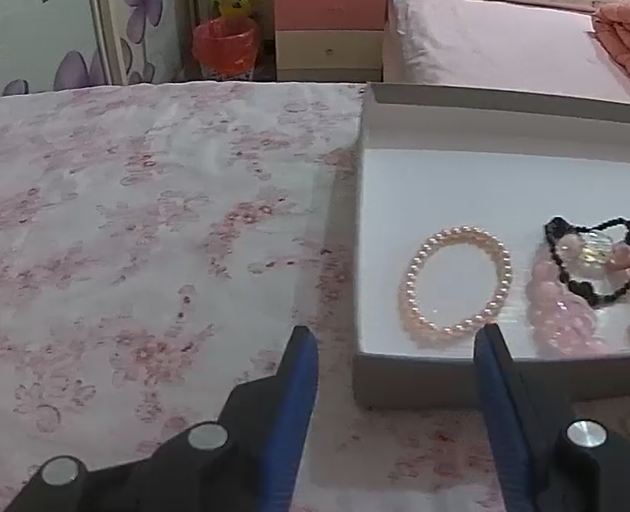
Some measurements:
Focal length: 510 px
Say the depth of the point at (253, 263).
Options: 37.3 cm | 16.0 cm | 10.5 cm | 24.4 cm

24.4 cm

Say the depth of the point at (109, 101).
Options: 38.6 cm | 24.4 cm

38.6 cm

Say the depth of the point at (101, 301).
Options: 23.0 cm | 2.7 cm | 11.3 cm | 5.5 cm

23.0 cm

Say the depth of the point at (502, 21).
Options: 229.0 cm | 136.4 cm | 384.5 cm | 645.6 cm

136.4 cm

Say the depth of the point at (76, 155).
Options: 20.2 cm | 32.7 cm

32.7 cm

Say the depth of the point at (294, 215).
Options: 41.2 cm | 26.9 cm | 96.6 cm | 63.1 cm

26.9 cm

